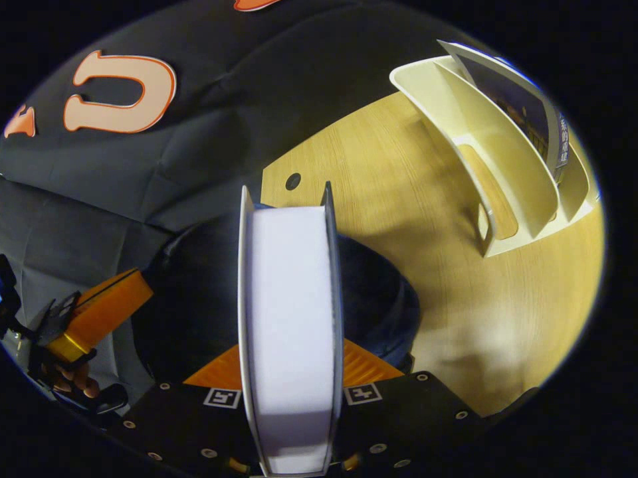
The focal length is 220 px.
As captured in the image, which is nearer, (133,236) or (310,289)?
(310,289)

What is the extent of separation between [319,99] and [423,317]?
530mm

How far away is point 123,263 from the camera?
0.478 m

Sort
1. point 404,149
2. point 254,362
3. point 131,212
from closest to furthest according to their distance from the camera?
point 254,362, point 404,149, point 131,212

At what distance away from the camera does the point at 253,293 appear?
90mm

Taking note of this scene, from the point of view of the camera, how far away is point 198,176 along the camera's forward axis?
539mm

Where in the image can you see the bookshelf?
(496, 179)

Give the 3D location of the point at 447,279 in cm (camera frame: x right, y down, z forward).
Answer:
(20.3, 6.8, 28.3)

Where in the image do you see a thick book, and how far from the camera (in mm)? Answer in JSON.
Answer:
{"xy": [287, 318], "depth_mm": 87}

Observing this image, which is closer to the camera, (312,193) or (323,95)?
(323,95)

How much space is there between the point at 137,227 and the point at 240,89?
0.609 m

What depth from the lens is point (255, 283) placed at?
9.2 cm

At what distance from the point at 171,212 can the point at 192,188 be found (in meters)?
0.140

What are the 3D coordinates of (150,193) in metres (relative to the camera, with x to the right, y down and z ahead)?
(-0.509, -0.168, 0.492)

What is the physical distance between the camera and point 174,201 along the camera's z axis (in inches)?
22.48

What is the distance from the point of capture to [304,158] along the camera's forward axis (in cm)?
55.1

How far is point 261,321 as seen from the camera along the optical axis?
0.085 meters

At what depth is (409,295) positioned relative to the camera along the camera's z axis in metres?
0.289

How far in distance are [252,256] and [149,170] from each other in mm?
591
